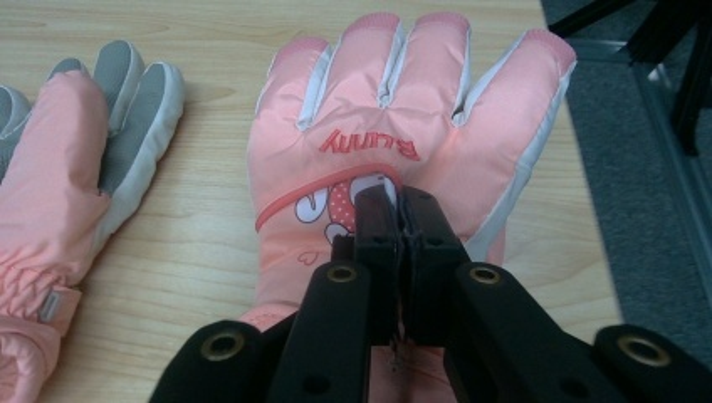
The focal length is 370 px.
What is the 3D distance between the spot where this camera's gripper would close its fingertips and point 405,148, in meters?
0.03

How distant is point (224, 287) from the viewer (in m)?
0.18

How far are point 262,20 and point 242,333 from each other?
0.28 meters

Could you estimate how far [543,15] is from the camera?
11.09 inches

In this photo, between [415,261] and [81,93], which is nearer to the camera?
[415,261]

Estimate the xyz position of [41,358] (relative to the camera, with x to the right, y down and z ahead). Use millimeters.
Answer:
(-121, 60, 139)

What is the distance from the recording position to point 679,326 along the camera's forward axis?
2.448 feet

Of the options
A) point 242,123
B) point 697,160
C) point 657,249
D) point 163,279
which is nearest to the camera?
point 163,279

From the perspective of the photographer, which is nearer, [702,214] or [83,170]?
[83,170]

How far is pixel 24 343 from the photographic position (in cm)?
13.6

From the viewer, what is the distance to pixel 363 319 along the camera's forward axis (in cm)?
6.0

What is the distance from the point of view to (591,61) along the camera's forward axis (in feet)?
3.56

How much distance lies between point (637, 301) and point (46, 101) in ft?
3.25

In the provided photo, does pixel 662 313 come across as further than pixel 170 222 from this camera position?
Yes

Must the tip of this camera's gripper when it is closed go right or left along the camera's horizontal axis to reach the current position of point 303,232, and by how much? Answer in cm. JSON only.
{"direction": "left", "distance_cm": 2.7}

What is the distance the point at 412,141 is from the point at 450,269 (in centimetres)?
6.0

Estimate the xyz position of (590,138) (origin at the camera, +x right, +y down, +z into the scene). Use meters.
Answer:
(0.624, -0.169, 0.958)

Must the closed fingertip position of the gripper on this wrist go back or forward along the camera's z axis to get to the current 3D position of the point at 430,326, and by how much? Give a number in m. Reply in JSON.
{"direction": "back", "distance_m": 0.031}

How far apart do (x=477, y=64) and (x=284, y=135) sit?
0.18m

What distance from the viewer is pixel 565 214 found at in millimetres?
202

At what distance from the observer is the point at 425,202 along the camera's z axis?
0.10 m

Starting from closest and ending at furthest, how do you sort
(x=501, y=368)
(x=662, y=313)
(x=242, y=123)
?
1. (x=501, y=368)
2. (x=242, y=123)
3. (x=662, y=313)

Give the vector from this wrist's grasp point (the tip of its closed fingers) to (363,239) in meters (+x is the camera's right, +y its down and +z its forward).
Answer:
(-0.007, 0.000, -0.030)

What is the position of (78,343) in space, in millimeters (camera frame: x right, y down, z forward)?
(-132, 68, 173)

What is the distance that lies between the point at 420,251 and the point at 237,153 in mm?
173

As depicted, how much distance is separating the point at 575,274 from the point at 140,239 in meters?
0.23

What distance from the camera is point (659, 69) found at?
3.484 ft
